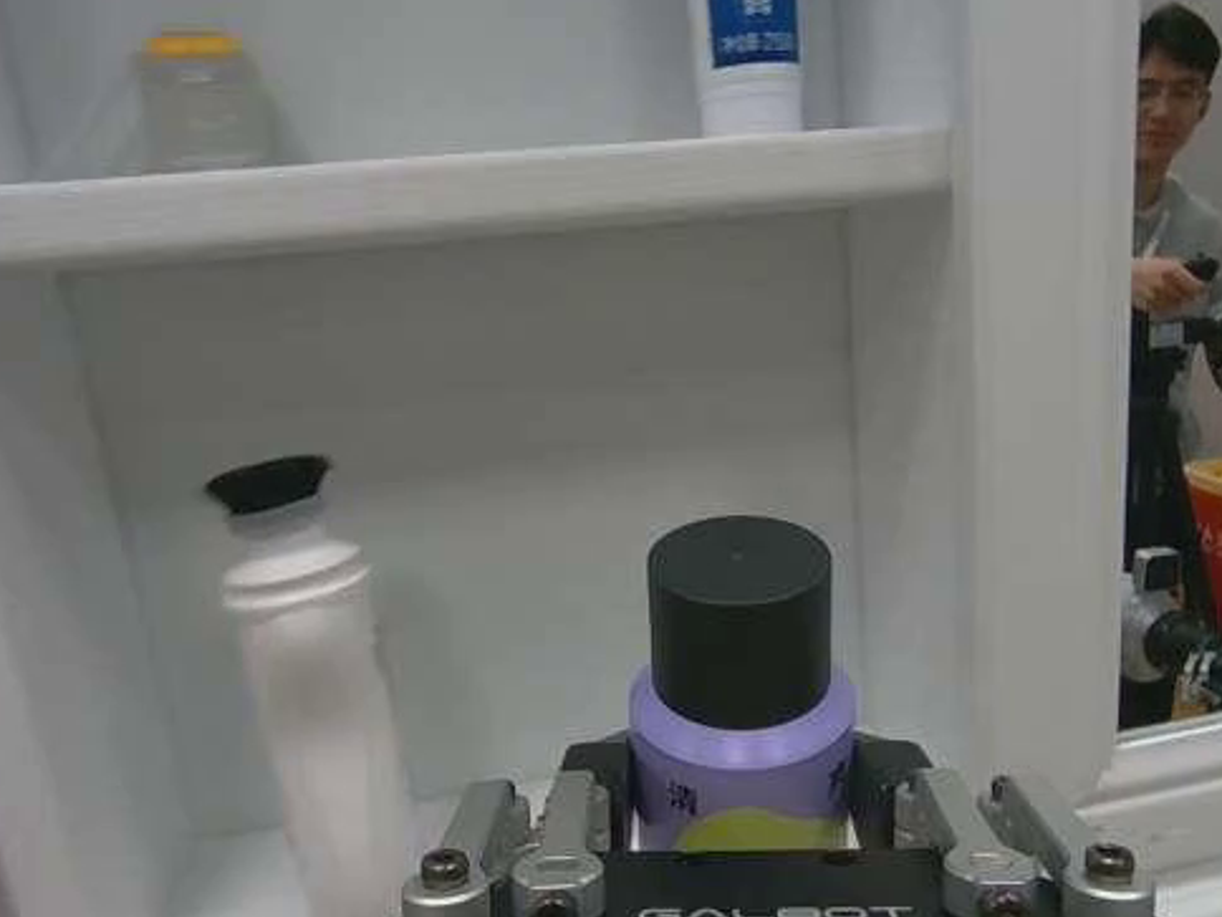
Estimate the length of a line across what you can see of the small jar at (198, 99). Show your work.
Physical span ≈ 3.7 cm
Endpoints: (138, 103), (269, 96)
Span in pixels = √((269 - 138)² + (103 - 96)²) = 131 px
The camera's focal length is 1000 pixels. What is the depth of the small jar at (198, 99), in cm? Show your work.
Depth = focal length · physical span / span in pixels = 1000 · 3.7 / 131 = 28.2 cm
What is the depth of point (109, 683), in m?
0.318
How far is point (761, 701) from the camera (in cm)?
18.5
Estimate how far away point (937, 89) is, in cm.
26.6
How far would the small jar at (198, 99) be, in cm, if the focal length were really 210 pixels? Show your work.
Depth = focal length · physical span / span in pixels = 210 · 3.7 / 131 = 5.9 cm
